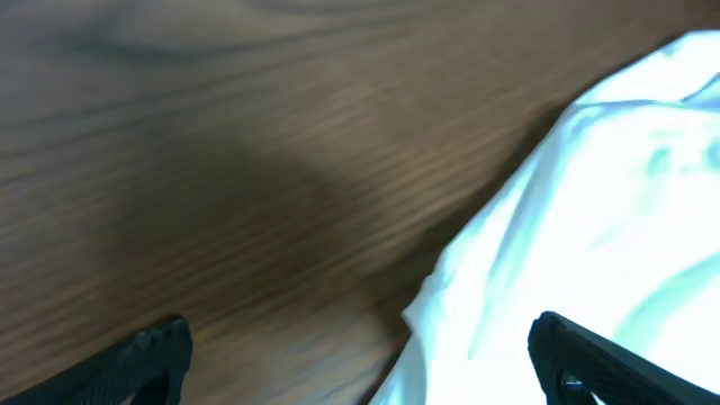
[request] is the white garment at x=593, y=234 on the gripper's right side
Return JSON.
[reply] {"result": true}
[request] Is the gripper going to be short of the white garment at x=593, y=234 even after moving 3.1 cm in the direction it points? Return JSON.
[reply] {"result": true}
